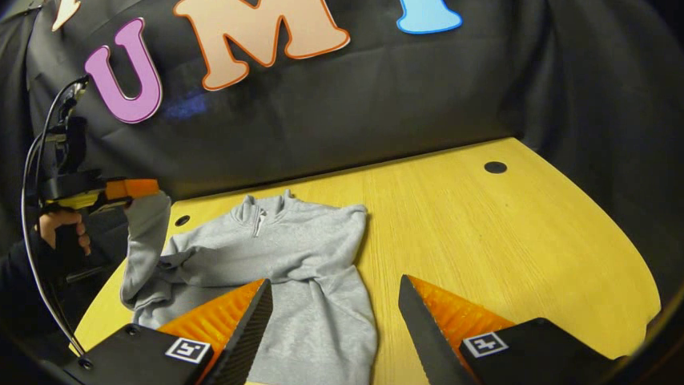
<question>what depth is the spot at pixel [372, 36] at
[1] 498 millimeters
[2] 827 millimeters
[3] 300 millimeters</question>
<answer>1</answer>
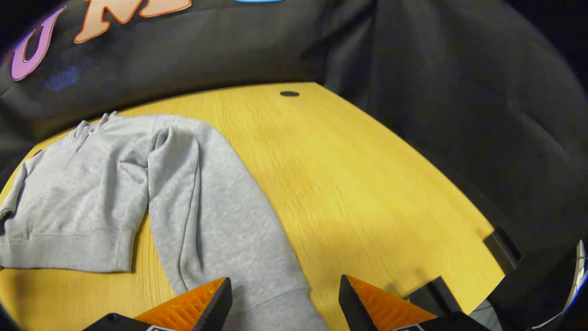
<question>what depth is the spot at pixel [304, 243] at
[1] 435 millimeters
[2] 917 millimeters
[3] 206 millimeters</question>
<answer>3</answer>
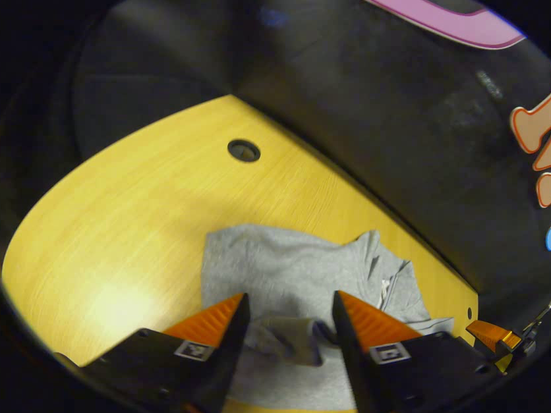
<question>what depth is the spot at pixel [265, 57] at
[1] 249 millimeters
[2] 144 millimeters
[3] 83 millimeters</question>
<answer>1</answer>
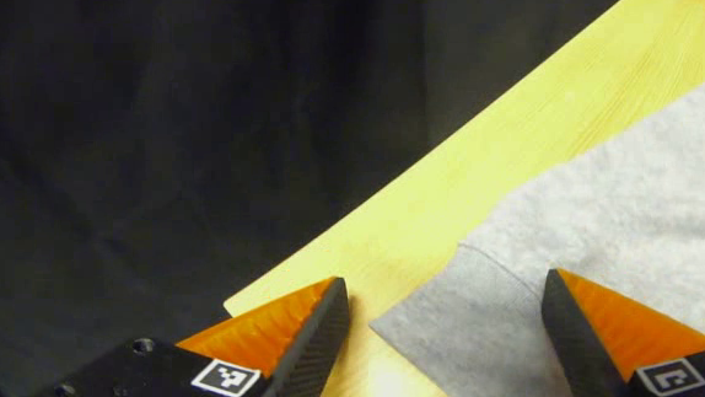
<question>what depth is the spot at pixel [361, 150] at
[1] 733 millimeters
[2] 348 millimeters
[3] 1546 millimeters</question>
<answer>1</answer>
